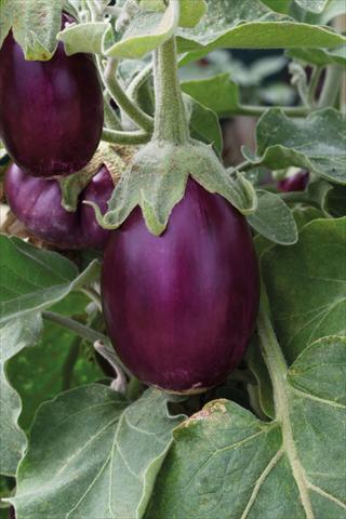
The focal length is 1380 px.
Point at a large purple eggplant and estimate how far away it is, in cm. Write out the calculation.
Position in the image: (182, 293)
Edge pixels: (167, 388), (199, 185)
Size in pixels = sqrt((199 - 167)^2 + (388 - 185)^2) = 206 px
Physical size: about 10.9 cm
Distance = focal length * physical size / size in pixels = 1380 * 10.9 / 206 = 73.0 cm
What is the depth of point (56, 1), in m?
0.696
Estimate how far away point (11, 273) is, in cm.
88.2
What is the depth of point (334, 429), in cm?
74.3
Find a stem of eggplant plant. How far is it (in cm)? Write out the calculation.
Position in the image: (169, 97)
Edge pixels: (172, 143), (174, 2)
Size in pixels = sqrt((174 - 172)^2 + (143 - 2)^2) = 141 px
Physical size: about 7.6 cm
Distance = focal length * physical size / size in pixels = 1380 * 7.6 / 141 = 74.4 cm
